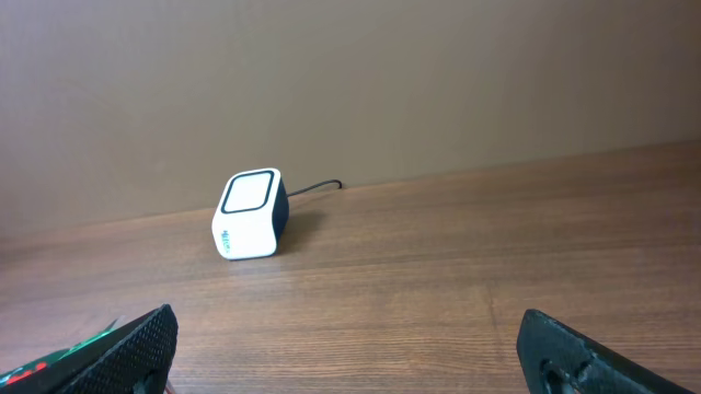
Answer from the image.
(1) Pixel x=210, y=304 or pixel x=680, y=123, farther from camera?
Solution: Pixel x=680, y=123
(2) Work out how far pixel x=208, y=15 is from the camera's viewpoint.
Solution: 54.3 cm
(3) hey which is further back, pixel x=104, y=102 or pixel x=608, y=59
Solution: Pixel x=104, y=102
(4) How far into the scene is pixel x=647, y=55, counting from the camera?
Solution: 50.0 cm
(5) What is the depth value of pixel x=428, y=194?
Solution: 56.5 cm
